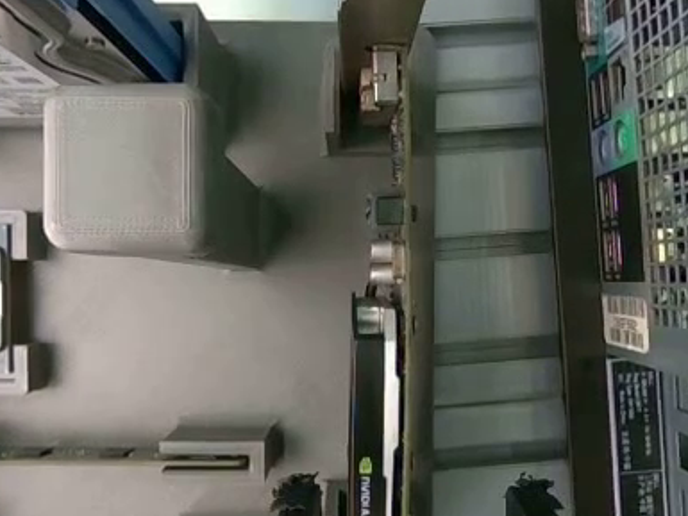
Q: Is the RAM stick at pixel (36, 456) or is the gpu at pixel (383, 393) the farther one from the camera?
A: RAM stick
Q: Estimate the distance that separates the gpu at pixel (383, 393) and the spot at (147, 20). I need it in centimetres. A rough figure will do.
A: 12
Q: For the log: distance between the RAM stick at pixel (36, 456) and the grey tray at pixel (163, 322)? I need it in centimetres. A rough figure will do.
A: 6
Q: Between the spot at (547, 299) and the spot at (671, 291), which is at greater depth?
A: spot at (547, 299)
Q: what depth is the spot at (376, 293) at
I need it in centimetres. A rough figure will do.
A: 19
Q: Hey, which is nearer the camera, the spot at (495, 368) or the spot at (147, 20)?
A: spot at (147, 20)
